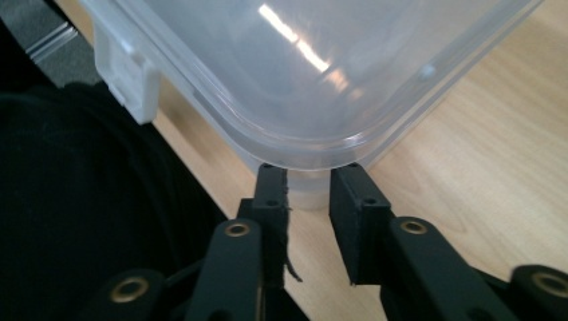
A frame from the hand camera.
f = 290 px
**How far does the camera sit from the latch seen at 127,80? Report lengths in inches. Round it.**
around 8 inches

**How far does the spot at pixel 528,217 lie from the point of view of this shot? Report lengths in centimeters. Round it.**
around 20 centimeters

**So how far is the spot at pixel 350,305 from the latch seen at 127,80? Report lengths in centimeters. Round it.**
around 21 centimeters

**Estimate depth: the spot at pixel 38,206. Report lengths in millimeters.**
around 180 millimeters

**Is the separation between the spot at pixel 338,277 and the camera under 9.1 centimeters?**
no

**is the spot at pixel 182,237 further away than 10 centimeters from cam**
yes

